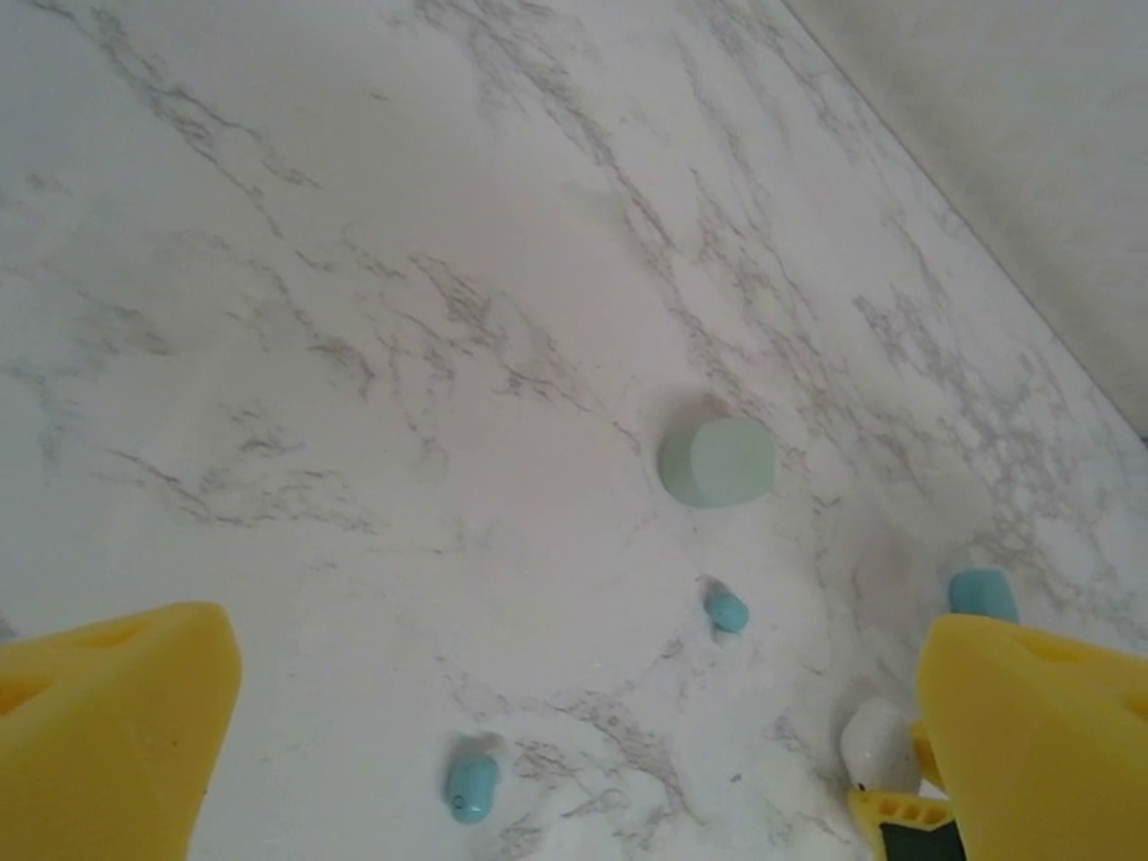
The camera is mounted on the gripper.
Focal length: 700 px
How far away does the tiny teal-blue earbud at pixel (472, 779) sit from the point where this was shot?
24.1cm

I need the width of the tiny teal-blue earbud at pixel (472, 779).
1.6cm

